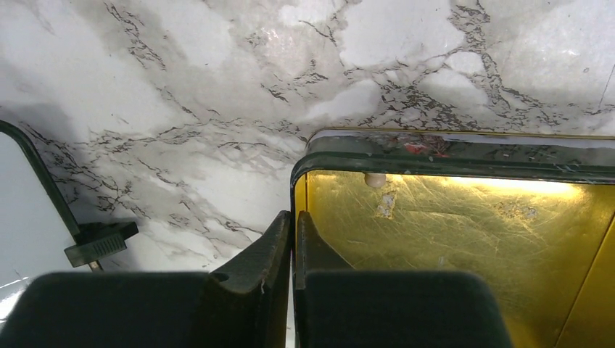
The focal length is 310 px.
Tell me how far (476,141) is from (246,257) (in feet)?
0.418

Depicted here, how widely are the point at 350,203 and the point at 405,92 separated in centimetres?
7.0

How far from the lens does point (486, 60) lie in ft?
0.495

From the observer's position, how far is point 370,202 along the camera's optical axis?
0.189m

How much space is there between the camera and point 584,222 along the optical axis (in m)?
0.178

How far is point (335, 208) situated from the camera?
19.2 centimetres

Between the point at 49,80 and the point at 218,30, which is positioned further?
the point at 49,80

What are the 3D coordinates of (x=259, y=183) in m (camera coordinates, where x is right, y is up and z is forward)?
(-0.031, -0.004, 0.195)

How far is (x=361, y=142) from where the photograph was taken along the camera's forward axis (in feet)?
0.508

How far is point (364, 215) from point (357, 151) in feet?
0.200

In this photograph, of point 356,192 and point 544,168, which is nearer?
point 544,168

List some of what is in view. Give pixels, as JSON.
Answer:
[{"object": "gold tray", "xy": [447, 154]}]

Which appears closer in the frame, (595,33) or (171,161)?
(595,33)

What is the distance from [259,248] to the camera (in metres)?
0.097

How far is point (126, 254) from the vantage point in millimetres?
234

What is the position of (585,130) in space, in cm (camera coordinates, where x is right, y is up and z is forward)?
(14.0, 2.4, 15.8)

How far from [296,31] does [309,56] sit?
0.013 m

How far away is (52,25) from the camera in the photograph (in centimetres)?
17.2
